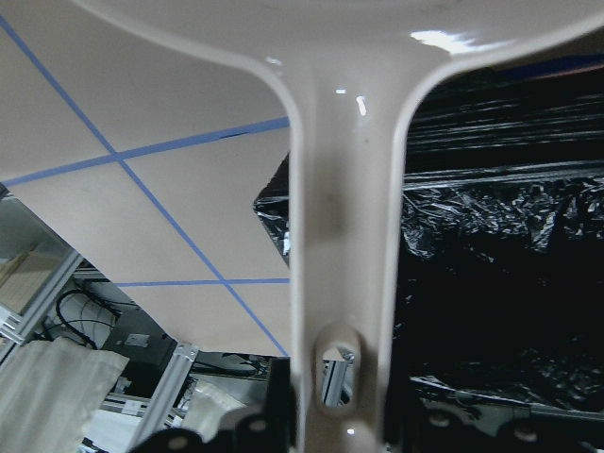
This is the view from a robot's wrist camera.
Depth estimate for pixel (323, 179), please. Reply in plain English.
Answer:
The camera is 14.2 cm from pixel (323, 179).
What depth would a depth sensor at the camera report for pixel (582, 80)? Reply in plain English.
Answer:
Estimated at 26.9 cm.
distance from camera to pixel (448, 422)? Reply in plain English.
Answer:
Approximately 11.1 cm.
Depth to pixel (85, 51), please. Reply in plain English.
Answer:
Looks like 38.7 cm.
